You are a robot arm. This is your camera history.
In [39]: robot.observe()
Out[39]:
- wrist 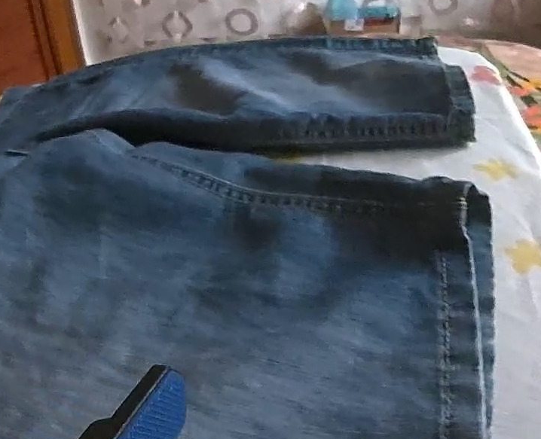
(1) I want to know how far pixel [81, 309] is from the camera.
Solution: around 0.216 metres
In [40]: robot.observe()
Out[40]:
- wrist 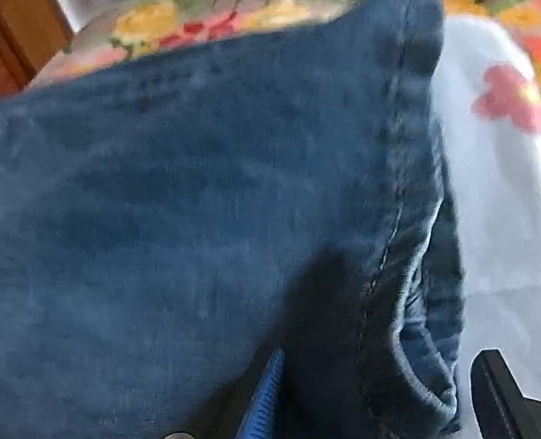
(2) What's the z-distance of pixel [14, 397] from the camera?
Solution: around 0.136 metres
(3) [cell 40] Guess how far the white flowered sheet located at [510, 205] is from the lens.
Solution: around 0.150 metres
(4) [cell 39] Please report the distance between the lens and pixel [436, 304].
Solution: around 0.182 metres
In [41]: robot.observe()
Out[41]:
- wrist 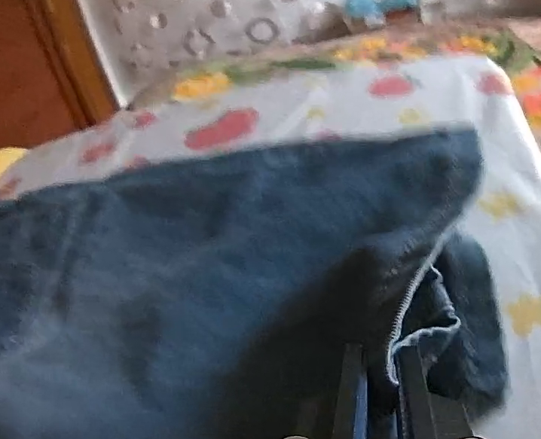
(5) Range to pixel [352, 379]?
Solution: around 0.102 metres
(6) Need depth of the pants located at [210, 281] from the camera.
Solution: around 0.229 metres
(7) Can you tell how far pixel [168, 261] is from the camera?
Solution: around 0.264 metres
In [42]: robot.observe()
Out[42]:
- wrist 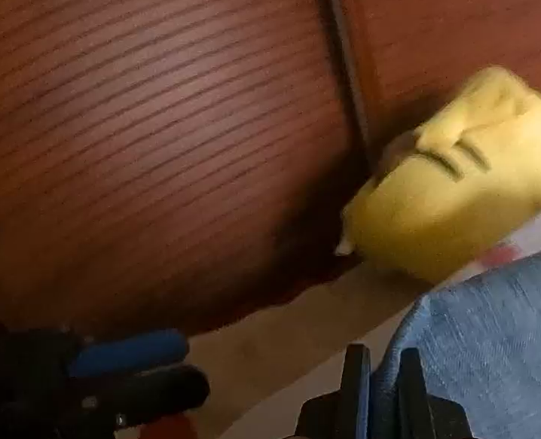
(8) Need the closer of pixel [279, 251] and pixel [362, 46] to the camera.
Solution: pixel [362, 46]
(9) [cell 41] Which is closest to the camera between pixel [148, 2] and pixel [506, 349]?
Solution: pixel [506, 349]
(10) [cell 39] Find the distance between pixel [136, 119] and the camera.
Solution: around 0.303 metres
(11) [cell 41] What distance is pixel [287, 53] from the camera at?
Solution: around 1.468 metres
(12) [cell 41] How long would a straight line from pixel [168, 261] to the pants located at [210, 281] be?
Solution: around 0.046 metres
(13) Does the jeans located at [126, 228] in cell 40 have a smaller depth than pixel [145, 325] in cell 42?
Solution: yes
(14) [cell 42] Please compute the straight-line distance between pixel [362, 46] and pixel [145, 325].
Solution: around 0.582 metres
